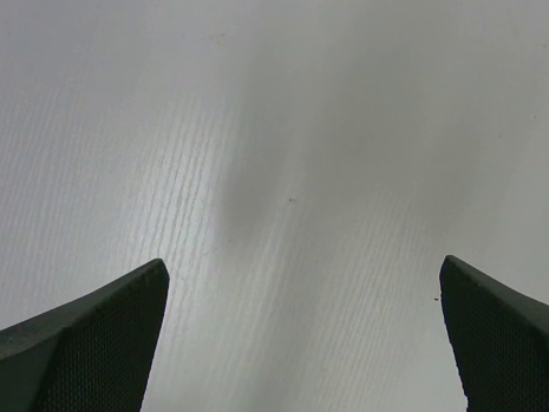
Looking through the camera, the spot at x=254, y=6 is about 27.5 cm away.
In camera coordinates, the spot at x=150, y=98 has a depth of 27.8 cm.
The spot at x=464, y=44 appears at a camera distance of 28.1 cm.
